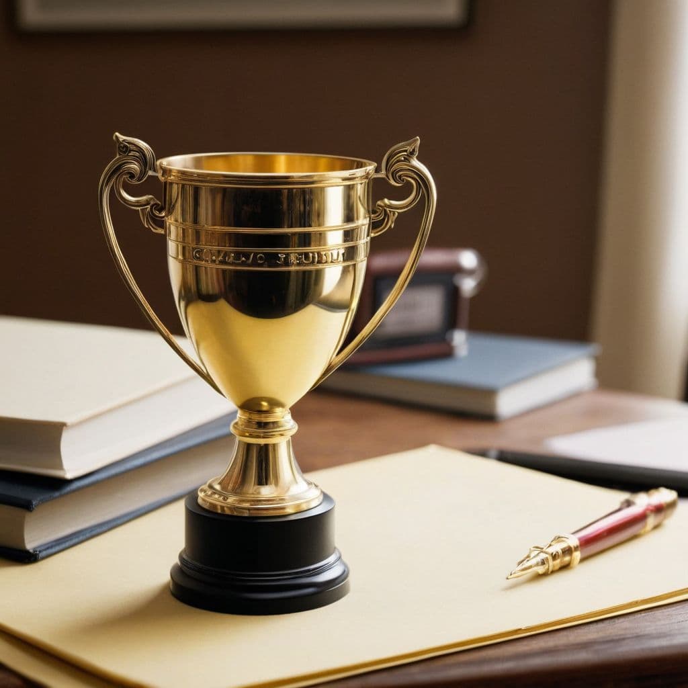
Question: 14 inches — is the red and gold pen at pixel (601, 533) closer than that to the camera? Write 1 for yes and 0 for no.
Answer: 0

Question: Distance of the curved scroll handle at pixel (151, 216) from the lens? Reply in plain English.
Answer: It's about 31.7 inches away.

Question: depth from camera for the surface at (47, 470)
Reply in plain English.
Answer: Around 33.7 inches.

